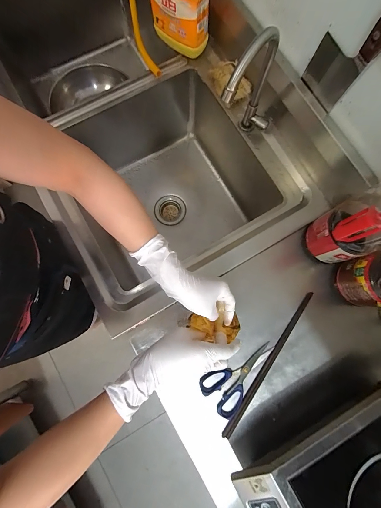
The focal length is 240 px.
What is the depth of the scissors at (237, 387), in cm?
54.9
